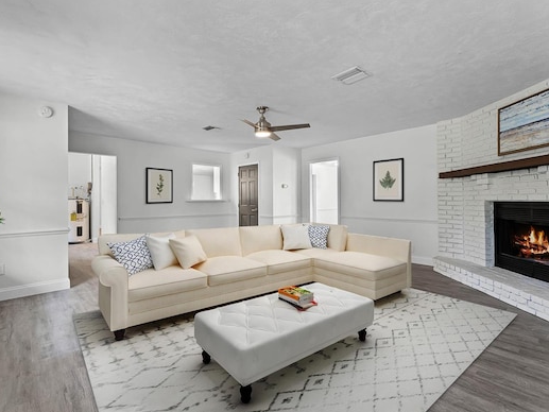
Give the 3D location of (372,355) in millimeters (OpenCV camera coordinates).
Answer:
(756, 1162, 2342)

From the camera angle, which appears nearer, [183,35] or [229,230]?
[183,35]

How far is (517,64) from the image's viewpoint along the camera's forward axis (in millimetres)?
2914

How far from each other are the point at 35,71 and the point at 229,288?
293 centimetres

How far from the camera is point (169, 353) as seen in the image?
2.30 meters

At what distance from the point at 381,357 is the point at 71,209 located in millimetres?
8787

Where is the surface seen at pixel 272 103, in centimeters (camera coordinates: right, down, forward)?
(-4, -135, 386)

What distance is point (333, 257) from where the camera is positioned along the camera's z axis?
3.89 metres

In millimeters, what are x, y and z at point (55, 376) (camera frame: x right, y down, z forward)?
(-1502, 1167, 1958)

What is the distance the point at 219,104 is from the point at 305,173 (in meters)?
3.70

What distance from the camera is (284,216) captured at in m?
7.02

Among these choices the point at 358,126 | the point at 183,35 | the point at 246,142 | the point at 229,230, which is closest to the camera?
the point at 183,35

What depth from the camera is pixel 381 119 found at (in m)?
4.75

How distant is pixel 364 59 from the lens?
273 cm

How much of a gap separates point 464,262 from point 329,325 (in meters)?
3.41

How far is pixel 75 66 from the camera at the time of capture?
271cm

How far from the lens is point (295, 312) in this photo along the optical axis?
2237 mm

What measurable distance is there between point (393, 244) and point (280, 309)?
7.28 ft

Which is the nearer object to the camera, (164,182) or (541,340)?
(541,340)

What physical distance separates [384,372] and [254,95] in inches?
121

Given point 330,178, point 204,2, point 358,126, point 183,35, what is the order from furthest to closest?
point 330,178 > point 358,126 > point 183,35 > point 204,2

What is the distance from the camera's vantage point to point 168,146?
6.60 metres

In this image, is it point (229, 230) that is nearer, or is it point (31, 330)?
point (31, 330)
